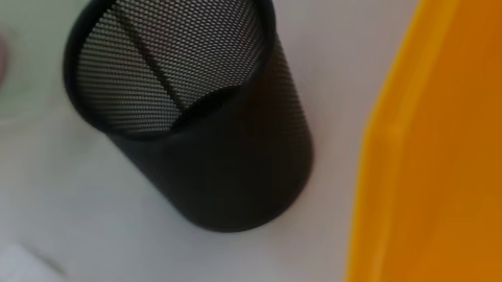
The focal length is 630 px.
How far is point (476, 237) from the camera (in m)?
0.273
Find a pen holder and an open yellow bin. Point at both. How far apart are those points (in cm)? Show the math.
Pen holder: at (209, 120), depth ≈ 21.6 cm
Open yellow bin: at (489, 130), depth ≈ 29.3 cm
Gap in the image plane ≈ 12.5 cm
Depth gap = 29.3 − 21.6 = 7.7 cm
Straight-line distance = √(gap in the image plane² + depth gap²) = √(12.5² + 7.7²) = 14.7 cm
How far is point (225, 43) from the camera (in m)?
0.284
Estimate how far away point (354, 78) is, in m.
0.325
